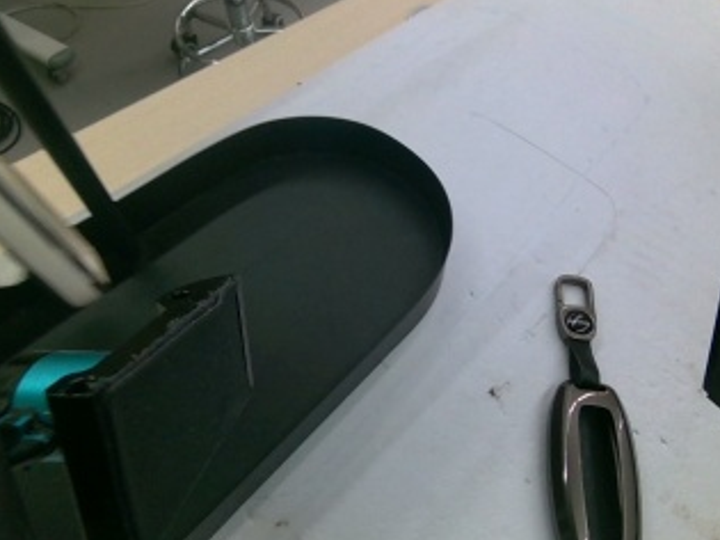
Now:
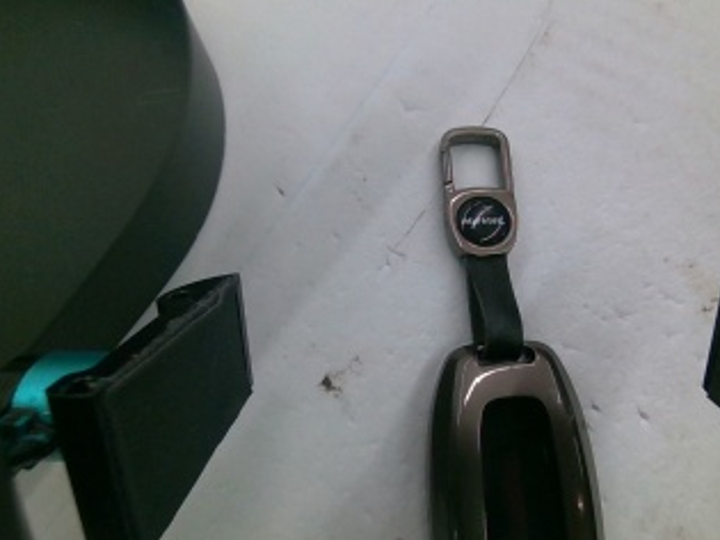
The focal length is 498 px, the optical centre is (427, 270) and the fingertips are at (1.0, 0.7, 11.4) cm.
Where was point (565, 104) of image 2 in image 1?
[622, 271]
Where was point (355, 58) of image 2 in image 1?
[512, 233]
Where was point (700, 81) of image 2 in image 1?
[698, 269]
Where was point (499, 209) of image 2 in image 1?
[587, 318]
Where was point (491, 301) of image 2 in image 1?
[582, 361]
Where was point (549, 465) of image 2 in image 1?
[612, 445]
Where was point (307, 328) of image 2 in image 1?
[482, 363]
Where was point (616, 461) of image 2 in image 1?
[647, 462]
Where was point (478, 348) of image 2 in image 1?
[576, 382]
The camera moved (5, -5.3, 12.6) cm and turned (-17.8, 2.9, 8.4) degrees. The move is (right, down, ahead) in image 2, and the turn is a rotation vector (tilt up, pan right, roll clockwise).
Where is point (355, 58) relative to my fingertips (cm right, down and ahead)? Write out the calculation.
Same point in image 1: (512, 233)
Lens distortion: small
Corrected for the turn = (512, 233) rotated by (17.8, -2.9, -8.4) degrees = (473, 58)
Disparity in x = 473 - 355 = 118 px
Pixels from centre = 473 - 427 = 46 px
Depth = (focal length × move right - pixels from centre × move ahead) / disparity = (498 × 5 - 46 × 12.6) / 118 = (2490 - 579.6) / 118 = 1910.4 / 118 = 16.2 cm
Right of the camera = (x - centre x) × depth / focal length = (355 - 427) × 16.2 / 498 = -2.3 cm
Down from the camera = (y - centre y) × depth / focal length = (58 - 270) × 16.2 / 498 = -6.9 cm
Offset = (right, down, depth) - fingertips = (-2.3, -6.9, 16.2) - (1.0, 0.7, 11.4) = (-3.3, -7.6, 4.8) cm
Between the fingers? no
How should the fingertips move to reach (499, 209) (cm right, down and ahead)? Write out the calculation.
Same point in image 1: (587, 318)
Lens distortion: small
Corrected for the turn = (587, 318) rotated by (17.8, -2.9, -8.4) degrees = (557, 140)
Disparity in y = 140 - 209 = -69 px
Pixels from centre = 140 - 270 = -130 px
Depth = (focal length × move down - pixels from centre × move ahead) / disparity = (498 × (-5.3) - (-130) × 12.6) / (-69) = (-2639.4 - (-1638)) / (-69) = -1001.4 / (-69) = 14.5 cm
Right of the camera = (x - centre x) × depth / focal length = (499 - 427) × 14.5 / 498 = 2.1 cm
Down from the camera = (y - centre y) × depth / focal length = (209 - 270) × 14.5 / 498 = -1.8 cm
Offset = (right, down, depth) - fingertips = (2.1, -1.8, 14.5) - (1.0, 0.7, 11.4) = (1.1, -2.5, 3.1) cm
Between the fingers? no
